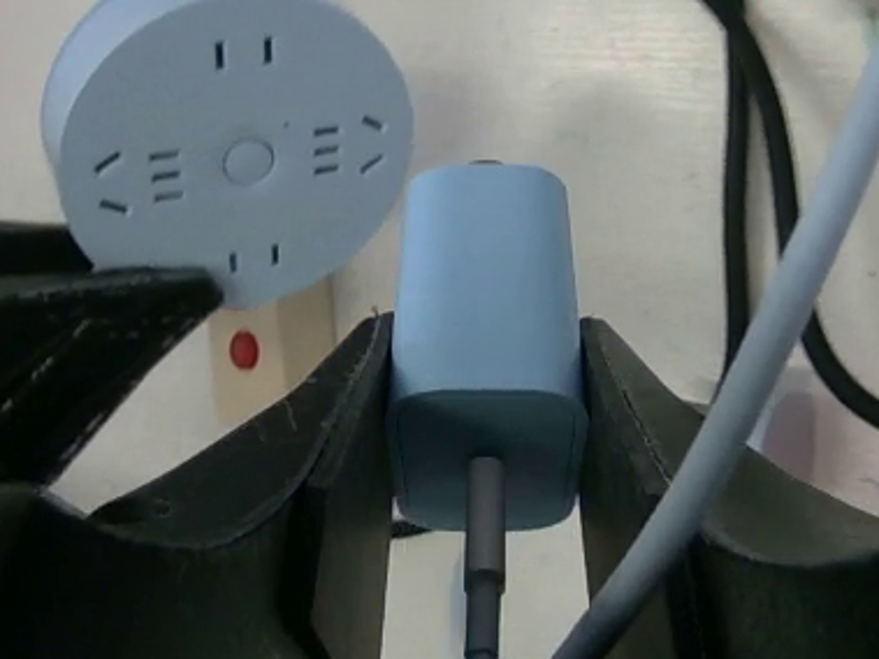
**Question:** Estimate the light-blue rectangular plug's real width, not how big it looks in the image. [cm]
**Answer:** 2.5 cm.

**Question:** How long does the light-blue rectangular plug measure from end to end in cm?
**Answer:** 4.4 cm.

